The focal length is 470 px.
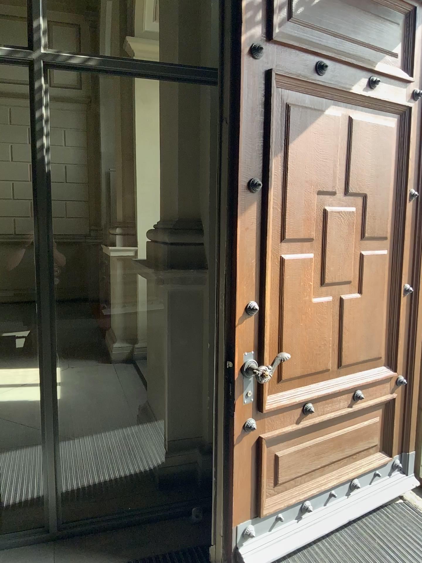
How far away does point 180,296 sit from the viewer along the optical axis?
287 cm

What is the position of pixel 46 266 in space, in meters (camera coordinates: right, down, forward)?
(-0.79, -0.04, 2.24)

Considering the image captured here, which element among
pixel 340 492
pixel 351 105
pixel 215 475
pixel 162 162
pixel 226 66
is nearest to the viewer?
pixel 226 66

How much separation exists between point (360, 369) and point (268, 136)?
1.32 meters

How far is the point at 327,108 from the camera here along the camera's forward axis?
2.14 metres

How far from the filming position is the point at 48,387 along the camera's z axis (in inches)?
89.3

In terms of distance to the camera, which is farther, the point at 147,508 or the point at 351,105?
the point at 147,508

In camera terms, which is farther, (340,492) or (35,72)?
(340,492)

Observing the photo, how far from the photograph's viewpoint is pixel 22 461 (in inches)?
122

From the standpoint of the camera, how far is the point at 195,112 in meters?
2.72

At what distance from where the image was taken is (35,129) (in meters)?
2.16

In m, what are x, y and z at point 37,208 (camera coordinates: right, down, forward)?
(-0.82, -0.31, 2.22)

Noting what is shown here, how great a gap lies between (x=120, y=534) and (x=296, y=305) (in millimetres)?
1472

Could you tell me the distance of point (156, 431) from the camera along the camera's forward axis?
3150 mm

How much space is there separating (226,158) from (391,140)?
40.8 inches

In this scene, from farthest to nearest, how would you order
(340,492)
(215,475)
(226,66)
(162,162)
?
(162,162)
(340,492)
(215,475)
(226,66)

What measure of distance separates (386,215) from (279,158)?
820 mm

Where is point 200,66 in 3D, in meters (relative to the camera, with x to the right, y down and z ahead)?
(-0.06, -1.20, 2.69)

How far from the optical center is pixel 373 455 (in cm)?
261

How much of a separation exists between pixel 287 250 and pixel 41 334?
124 cm

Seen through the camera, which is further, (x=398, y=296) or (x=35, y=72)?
(x=398, y=296)

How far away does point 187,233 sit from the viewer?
9.26ft

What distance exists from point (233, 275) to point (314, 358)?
2.14 feet
